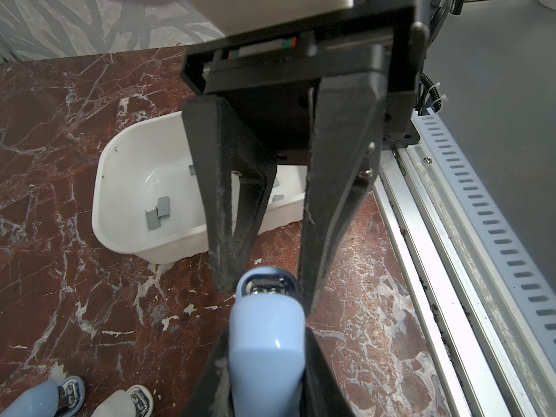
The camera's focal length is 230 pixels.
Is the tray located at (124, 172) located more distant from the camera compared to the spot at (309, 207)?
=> yes
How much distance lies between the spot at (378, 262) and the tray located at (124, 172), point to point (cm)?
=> ~31.0 centimeters
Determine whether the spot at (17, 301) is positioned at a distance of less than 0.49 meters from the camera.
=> yes
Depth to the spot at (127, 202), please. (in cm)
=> ~26.9 centimeters
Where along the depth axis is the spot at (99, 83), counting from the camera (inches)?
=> ~17.3 inches
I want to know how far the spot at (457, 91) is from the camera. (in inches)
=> ~15.2 inches
